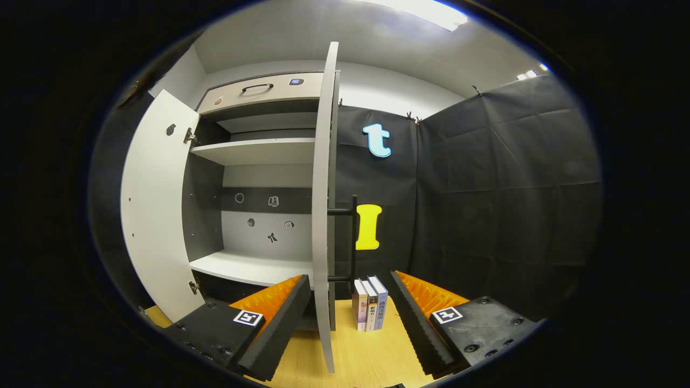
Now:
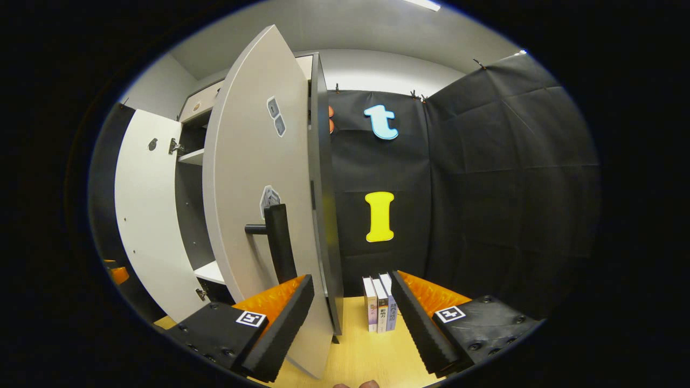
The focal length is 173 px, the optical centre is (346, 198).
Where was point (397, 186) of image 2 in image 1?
[385, 200]
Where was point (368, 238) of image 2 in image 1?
[357, 246]
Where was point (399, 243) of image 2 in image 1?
[383, 252]
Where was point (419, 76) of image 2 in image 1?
[418, 98]
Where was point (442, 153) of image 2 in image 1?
[429, 172]
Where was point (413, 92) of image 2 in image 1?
[409, 114]
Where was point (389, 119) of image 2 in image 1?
[384, 138]
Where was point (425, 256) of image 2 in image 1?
[407, 265]
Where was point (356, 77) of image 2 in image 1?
[359, 93]
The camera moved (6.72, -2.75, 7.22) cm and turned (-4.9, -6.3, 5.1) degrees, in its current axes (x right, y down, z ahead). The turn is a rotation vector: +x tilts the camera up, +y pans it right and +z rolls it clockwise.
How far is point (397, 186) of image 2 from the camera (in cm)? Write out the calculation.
In image 1: (385, 200)
Lens distortion: small
Corrected for the turn = (385, 200) rotated by (4.9, 6.3, -5.1) degrees = (405, 181)
Parallax in x = 405 - 397 = 8 px, too small to triangulate
Estimated depth ≈ 98.6 cm
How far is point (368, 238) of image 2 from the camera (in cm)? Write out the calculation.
In image 1: (357, 246)
Lens distortion: too large to triangulate
Estimated depth ≈ 95.9 cm
